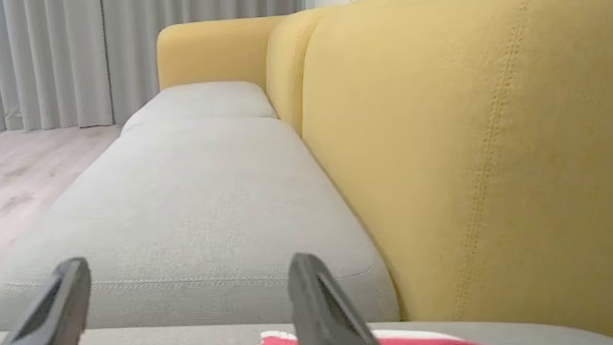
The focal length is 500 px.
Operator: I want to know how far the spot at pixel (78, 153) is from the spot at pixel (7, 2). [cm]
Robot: 150 cm
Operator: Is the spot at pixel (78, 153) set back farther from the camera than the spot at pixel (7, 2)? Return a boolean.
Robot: false
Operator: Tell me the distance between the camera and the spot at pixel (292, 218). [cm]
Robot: 76 cm
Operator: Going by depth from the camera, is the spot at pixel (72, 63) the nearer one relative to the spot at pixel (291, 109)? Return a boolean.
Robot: false
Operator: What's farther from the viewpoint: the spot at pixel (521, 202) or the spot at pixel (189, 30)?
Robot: the spot at pixel (189, 30)
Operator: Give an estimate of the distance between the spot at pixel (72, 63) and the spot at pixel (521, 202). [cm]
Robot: 368 cm
